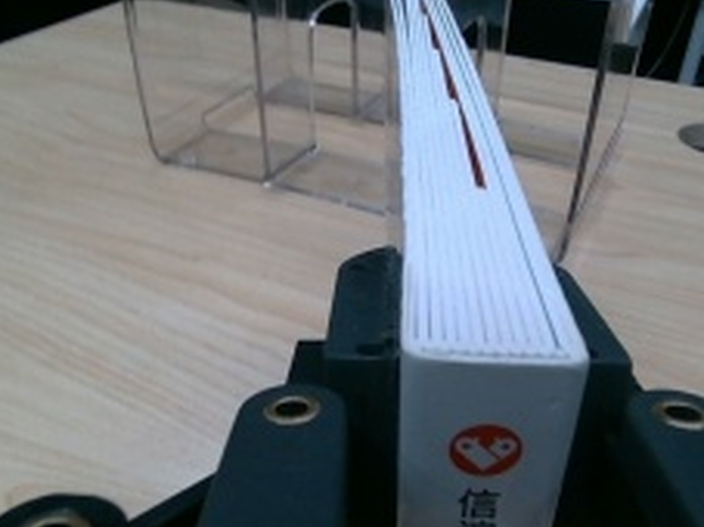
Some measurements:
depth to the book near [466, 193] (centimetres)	10.2
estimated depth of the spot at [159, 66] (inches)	14.7
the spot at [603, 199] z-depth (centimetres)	35.4
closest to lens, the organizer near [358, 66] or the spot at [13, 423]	spot at [13, 423]
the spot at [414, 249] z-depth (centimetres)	8.7
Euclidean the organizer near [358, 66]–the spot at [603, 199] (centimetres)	17.0
